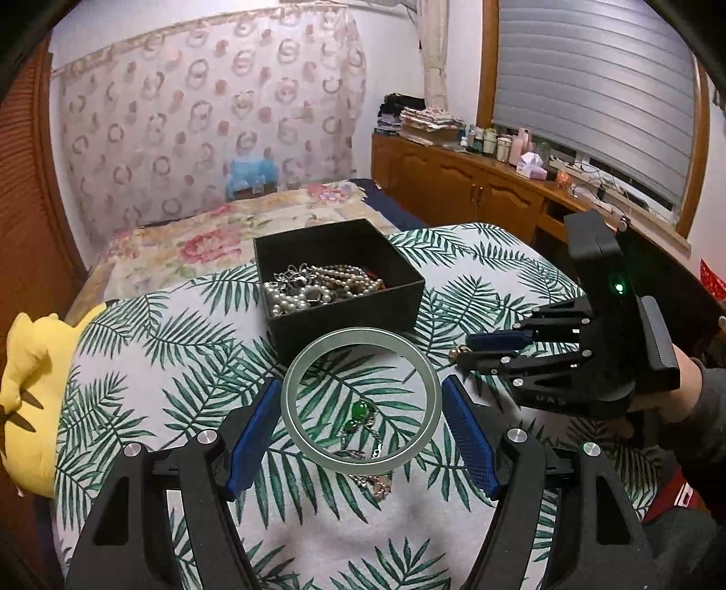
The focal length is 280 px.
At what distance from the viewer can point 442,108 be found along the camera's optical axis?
5.333 ft

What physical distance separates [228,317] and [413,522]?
9.67 inches

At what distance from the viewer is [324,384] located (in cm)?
21.4

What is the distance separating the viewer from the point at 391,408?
0.20 m

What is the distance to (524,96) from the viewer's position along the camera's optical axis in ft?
3.78

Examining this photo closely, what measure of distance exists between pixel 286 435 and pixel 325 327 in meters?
0.09

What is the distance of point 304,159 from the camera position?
1.84m

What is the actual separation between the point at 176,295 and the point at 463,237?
1.360 feet

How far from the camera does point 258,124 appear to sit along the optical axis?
1.55 meters

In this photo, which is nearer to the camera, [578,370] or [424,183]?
[578,370]

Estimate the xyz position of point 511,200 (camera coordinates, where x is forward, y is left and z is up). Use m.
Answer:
(1.147, -0.722, 0.529)

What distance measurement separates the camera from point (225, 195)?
1.73 m

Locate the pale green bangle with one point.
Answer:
(361, 402)

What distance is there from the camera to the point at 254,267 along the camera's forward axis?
32.7cm

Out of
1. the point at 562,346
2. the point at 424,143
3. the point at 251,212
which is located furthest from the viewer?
the point at 424,143

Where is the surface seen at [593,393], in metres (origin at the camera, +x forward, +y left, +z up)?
(0.114, -0.133, -0.048)

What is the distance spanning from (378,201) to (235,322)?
3.846 ft

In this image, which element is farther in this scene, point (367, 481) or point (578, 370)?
point (367, 481)
